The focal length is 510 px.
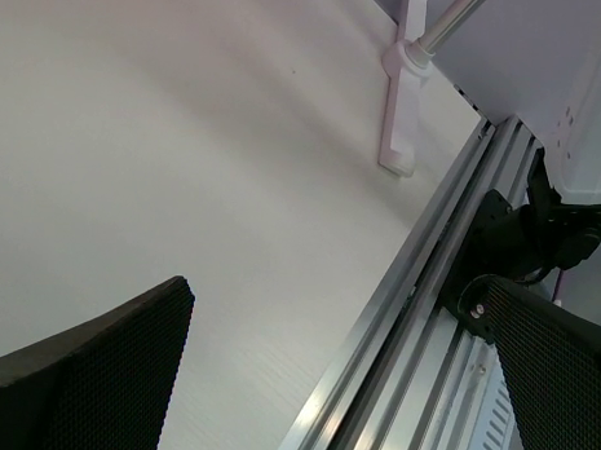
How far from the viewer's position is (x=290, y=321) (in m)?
0.35

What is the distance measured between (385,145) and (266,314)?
230mm

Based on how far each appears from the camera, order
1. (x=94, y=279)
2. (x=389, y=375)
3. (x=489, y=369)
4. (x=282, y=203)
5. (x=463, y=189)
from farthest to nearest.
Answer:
(x=463, y=189) → (x=489, y=369) → (x=282, y=203) → (x=389, y=375) → (x=94, y=279)

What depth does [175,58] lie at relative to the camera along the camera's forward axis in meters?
0.41

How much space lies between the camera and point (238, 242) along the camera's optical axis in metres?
0.36

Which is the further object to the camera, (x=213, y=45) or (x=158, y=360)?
(x=213, y=45)

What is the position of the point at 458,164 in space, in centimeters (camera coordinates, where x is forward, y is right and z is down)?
(57.6, 18.5, -7.0)

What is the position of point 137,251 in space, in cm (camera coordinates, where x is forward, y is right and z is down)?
(32.1, -10.0, 1.6)

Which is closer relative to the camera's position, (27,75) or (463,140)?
(27,75)

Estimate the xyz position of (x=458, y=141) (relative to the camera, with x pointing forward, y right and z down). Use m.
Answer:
(0.598, 0.192, -0.101)

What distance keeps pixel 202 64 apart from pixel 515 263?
33.2cm

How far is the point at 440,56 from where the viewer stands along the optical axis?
0.73 metres

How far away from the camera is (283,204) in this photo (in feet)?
1.32

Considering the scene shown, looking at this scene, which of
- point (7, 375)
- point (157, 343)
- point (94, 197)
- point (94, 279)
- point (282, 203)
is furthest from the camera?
point (282, 203)

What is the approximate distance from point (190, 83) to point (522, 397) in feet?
1.18

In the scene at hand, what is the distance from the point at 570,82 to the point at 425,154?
11.22 inches

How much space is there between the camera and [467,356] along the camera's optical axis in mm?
430

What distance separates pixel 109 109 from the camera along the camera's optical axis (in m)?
0.36

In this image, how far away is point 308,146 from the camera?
45.0 centimetres

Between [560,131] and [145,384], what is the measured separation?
0.36 meters

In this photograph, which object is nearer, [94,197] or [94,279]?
[94,279]

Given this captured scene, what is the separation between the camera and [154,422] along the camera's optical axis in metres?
0.13

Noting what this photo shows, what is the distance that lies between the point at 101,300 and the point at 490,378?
0.32 metres
